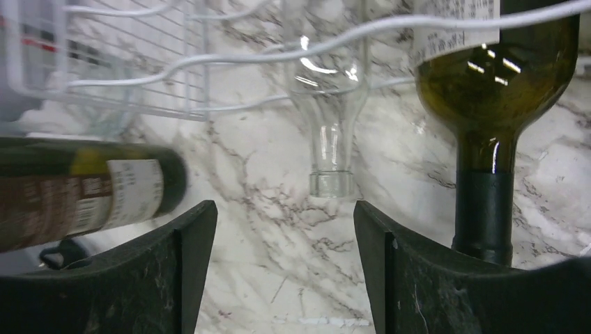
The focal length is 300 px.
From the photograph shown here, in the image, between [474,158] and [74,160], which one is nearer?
[474,158]

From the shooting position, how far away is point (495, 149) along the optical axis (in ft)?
0.516

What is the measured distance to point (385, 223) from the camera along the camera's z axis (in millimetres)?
109

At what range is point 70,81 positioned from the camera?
0.174 m

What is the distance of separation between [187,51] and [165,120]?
0.241 feet

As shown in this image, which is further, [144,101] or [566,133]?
[144,101]

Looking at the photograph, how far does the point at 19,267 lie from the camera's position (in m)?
0.416

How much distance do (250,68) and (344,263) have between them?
0.615ft

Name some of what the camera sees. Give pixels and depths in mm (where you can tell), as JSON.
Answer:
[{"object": "dark green bottle", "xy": [495, 91], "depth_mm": 146}, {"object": "clear glass bottle", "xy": [328, 104]}]

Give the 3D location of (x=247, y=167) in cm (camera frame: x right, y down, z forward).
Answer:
(-4.6, -0.1, 27.6)

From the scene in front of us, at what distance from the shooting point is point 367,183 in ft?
0.774

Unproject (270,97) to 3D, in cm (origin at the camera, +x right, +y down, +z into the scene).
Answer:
(-2.4, -6.2, 26.6)

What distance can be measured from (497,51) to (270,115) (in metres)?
0.173

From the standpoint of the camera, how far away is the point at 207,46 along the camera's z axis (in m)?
0.289

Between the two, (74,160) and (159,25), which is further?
(159,25)

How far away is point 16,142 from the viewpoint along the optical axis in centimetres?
18.7

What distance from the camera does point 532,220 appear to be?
19.6 cm

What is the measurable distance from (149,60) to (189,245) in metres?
0.278
